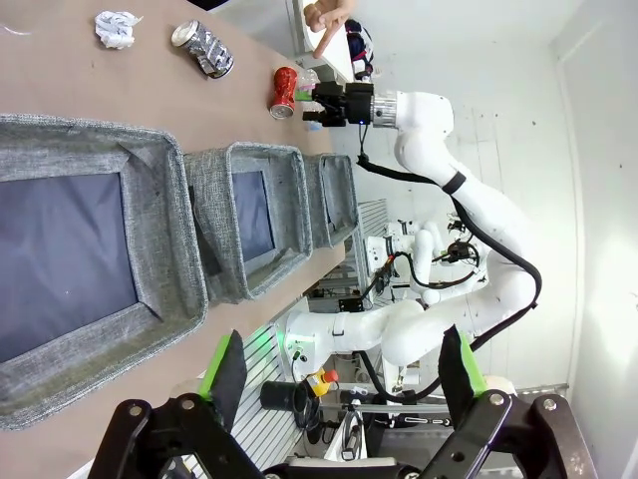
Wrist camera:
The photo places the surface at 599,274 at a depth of 2.73 m.
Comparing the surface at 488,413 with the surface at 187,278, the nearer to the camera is the surface at 488,413.
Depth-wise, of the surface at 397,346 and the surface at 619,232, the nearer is the surface at 397,346.
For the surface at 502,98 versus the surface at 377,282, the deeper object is the surface at 502,98.
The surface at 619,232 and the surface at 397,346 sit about 2.75 m from each other.
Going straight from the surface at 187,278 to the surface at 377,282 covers 1.93 m.
